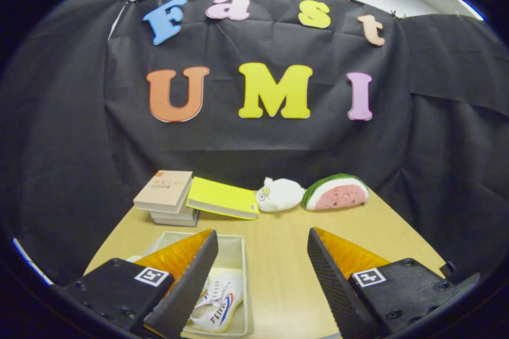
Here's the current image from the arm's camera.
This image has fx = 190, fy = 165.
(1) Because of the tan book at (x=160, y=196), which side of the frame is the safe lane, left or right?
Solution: Right
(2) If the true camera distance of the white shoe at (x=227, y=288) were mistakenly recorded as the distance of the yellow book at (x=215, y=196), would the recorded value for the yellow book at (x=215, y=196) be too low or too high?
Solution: Too low
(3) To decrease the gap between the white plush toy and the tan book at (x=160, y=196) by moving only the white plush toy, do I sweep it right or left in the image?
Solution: Left
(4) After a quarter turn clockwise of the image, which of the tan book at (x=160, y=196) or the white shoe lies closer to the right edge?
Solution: The tan book
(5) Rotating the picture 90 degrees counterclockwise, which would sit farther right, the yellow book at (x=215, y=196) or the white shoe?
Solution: The white shoe
